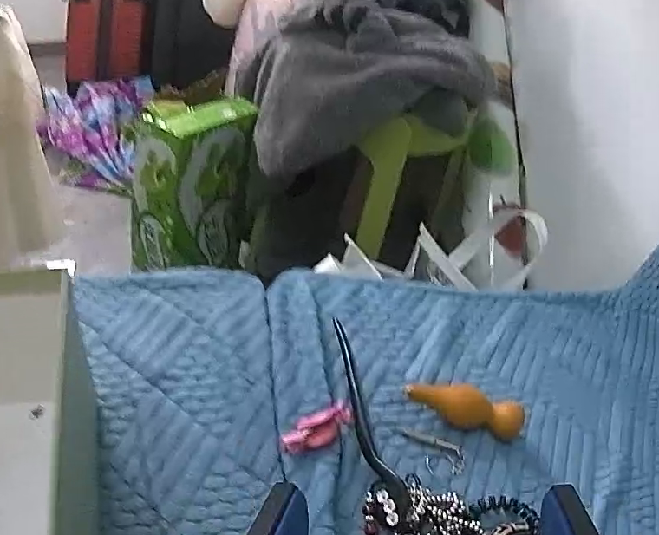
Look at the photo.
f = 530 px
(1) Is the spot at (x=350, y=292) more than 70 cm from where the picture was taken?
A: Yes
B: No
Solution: B
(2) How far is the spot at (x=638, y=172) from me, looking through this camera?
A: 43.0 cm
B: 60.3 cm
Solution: B
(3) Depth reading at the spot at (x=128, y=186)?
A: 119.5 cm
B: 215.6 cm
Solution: A
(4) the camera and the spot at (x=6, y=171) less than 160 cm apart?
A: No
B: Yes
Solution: B
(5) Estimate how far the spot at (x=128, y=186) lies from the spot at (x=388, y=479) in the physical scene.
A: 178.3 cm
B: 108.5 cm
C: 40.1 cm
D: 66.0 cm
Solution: B
